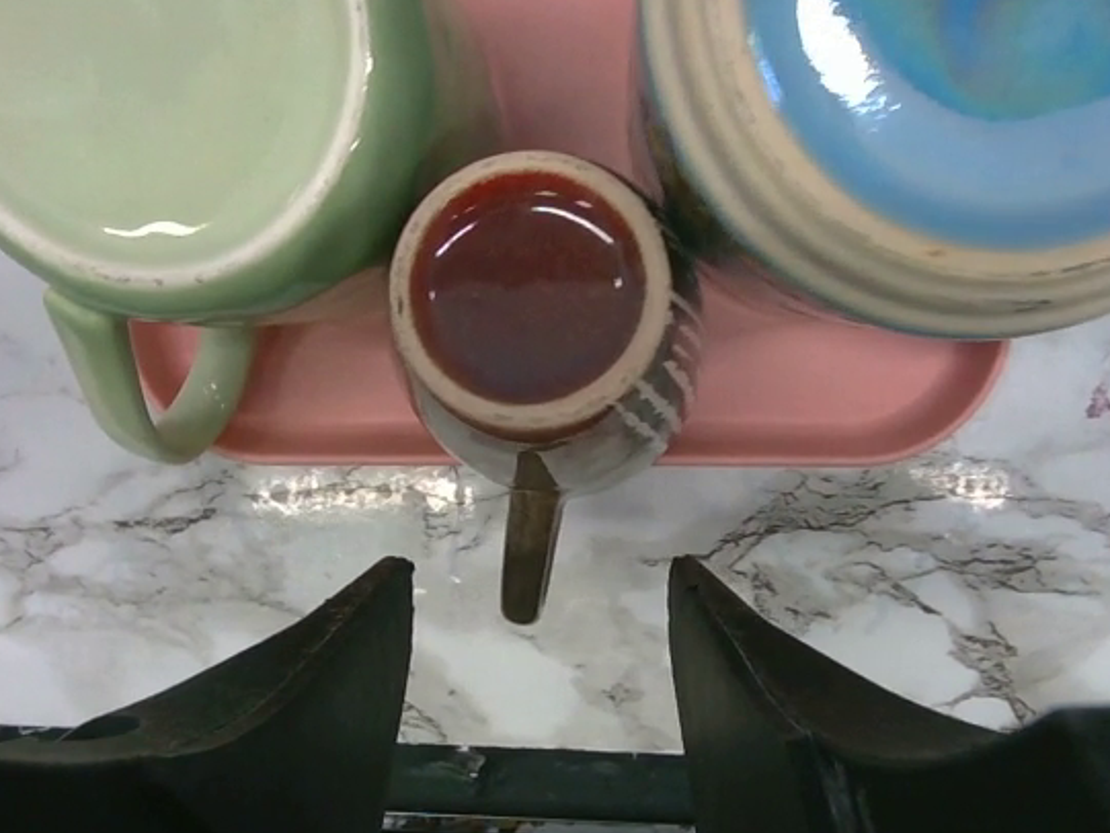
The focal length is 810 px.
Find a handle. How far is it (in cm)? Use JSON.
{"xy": [532, 470], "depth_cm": 13.0}
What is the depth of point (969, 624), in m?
0.226
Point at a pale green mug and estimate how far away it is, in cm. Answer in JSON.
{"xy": [189, 150], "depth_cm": 11.7}
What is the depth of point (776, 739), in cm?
7.1
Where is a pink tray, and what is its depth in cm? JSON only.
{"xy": [797, 388], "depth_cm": 20.9}
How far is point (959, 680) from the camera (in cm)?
23.0
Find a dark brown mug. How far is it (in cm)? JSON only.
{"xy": [546, 310], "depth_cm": 11.6}
